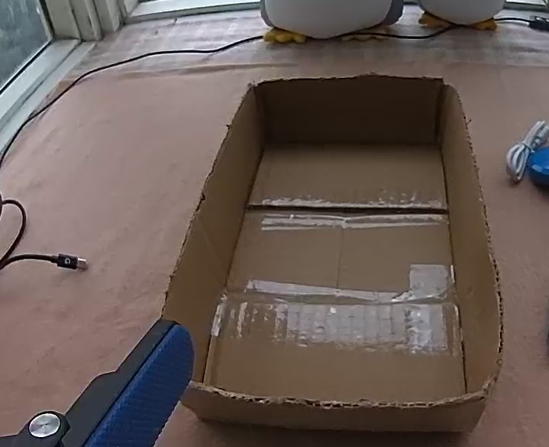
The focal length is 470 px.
- Hey, which is nearer the camera, point (418, 12) or point (65, 305)?
- point (65, 305)
- Is point (317, 158) less than 25 centimeters out from the lens? Return a boolean.
- false
- What's the camera depth reading for point (197, 84)?
- 52.9 centimeters
- Under 10 centimeters from the camera, point (171, 445)? Return a boolean.
- false
